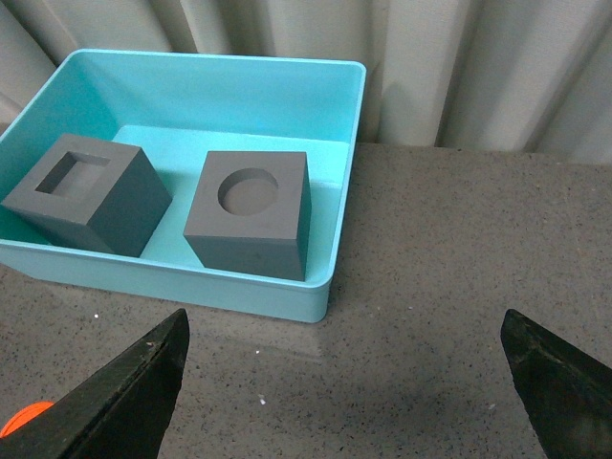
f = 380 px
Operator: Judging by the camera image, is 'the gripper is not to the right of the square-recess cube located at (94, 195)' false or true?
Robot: false
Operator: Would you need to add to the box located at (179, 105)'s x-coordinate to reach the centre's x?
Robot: yes
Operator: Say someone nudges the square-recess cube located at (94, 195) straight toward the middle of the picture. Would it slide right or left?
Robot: right
